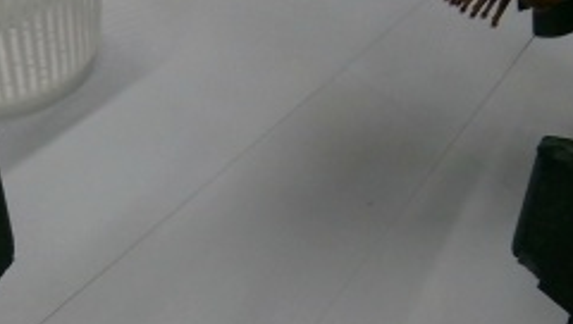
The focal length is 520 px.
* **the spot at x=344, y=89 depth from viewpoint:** 14.7 inches
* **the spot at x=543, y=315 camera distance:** 11.9 inches
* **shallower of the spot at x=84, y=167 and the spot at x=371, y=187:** The spot at x=84, y=167
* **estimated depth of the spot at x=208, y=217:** 10.7 inches
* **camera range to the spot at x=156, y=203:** 10.5 inches
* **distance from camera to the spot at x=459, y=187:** 13.7 inches
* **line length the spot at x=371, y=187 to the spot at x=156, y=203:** 5.2 inches
